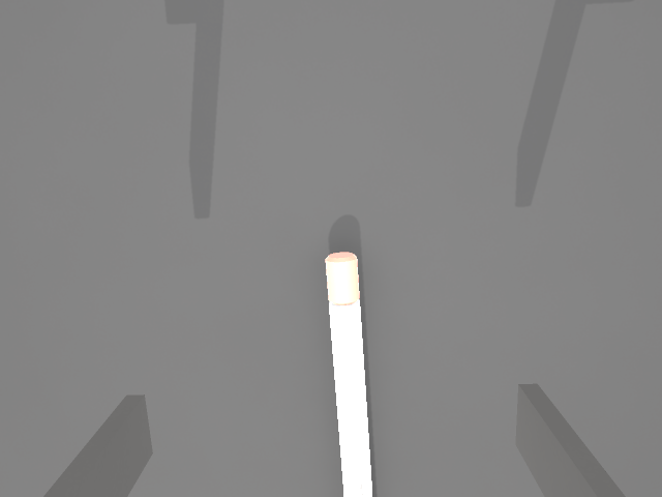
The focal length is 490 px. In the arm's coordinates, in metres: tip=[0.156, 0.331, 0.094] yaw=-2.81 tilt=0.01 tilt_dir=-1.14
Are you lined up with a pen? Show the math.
Pen: at (349, 373)
Spot straight below the gripper: (333, 357)
Offset right in the image ≈ 0.005 m
Offset up in the image ≈ -0.003 m
Image right, in the arm's axes = (cos(yaw), sin(yaw)) = (cos(-2.81), sin(-2.81)) = (-0.946, -0.326)
Image up, in the arm's axes = (-sin(yaw), cos(yaw)) = (0.326, -0.946)
Move = offset right × image right + offset up × image up = 0.005 × (-0.946, -0.326) + (-0.003) × (0.326, -0.946) = (-0.006, 0.001) m
Goal = tip + move = (0.156, 0.331) + (-0.006, 0.001) = (0.150, 0.332) m
Distance to move = √((-0.006)² + 0.001²) = 0.006 m
Lined up (within 0.02 m)? 0.006 < 0.02, so yes
